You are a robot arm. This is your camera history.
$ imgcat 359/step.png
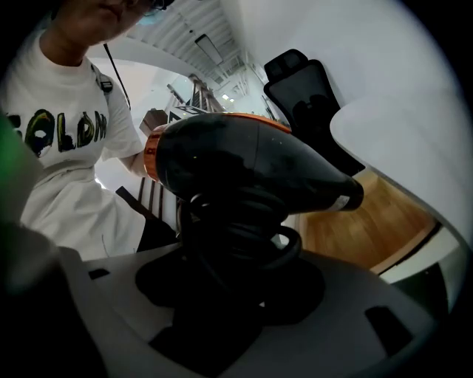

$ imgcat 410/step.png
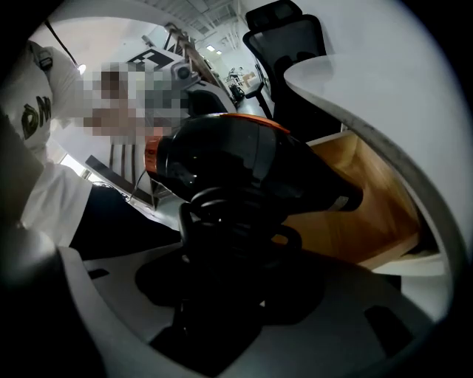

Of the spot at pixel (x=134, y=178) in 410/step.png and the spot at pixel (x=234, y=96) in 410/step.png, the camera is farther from the spot at pixel (x=234, y=96) in 410/step.png.
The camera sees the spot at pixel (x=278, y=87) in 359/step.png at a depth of 702mm.
